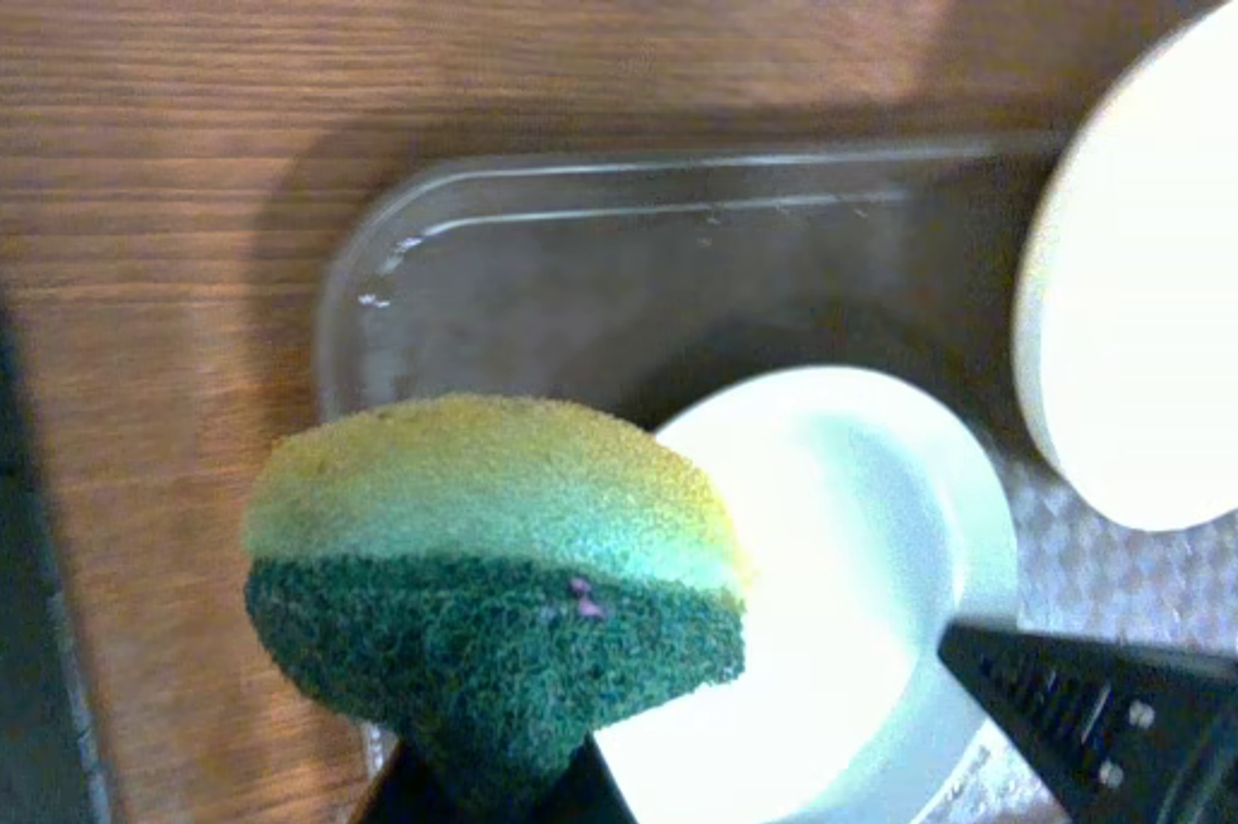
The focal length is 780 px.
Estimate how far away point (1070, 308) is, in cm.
27.3
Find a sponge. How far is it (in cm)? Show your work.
Position in the image: (498, 580)
Edge pixels: (314, 698), (662, 449)
Size in the image = sqrt((662 - 314)^2 + (698 - 449)^2) = 428 px
Actual size: about 4.4 cm
Distance = focal length * actual size / size in the image = 780 * 4.4 / 428 = 8.0 cm
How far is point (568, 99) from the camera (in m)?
0.221
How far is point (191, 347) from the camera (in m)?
0.202
